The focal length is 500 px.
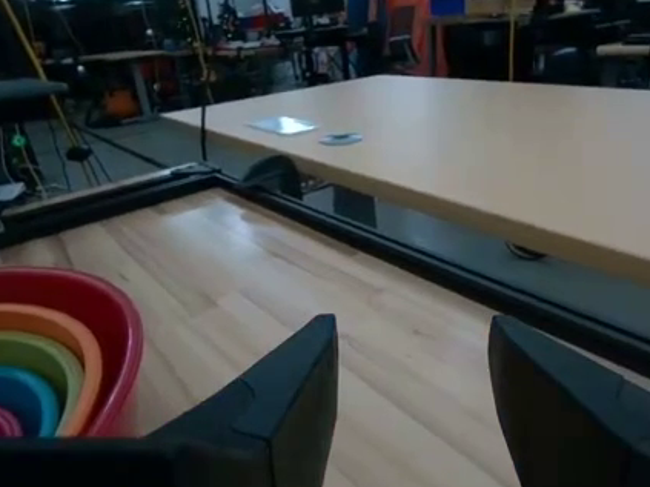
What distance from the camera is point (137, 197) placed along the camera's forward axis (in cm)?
73.2

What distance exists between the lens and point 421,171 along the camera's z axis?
63.5 cm

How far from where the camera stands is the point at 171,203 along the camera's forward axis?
29.01 inches

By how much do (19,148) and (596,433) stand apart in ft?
14.320

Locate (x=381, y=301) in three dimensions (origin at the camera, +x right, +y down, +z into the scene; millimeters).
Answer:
(49, 50, 425)

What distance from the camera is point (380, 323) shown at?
15.51 inches

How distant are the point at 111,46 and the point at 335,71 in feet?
7.371

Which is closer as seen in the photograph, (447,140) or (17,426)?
(17,426)

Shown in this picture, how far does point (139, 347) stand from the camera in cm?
21.1

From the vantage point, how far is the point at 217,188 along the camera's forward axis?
783 mm

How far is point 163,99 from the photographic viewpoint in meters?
5.528

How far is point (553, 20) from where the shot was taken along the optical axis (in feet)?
8.665

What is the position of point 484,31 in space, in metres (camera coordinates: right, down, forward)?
(1.019, -1.350, 3.102)

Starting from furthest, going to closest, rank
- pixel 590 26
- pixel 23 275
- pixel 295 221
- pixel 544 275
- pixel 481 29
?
pixel 481 29, pixel 590 26, pixel 295 221, pixel 544 275, pixel 23 275

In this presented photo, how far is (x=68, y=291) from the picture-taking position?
27.3 cm

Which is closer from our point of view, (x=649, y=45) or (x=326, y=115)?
(x=326, y=115)

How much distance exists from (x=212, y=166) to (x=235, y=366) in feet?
1.698

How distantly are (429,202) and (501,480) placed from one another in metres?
0.348

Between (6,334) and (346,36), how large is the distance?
4844 mm

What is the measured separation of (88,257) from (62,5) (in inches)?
210.14

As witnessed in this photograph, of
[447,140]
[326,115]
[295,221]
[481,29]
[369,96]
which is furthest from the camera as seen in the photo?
[481,29]

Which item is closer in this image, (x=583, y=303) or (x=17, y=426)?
(x=17, y=426)

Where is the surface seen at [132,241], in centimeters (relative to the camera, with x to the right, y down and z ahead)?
(-22.7, -0.2, 61.2)
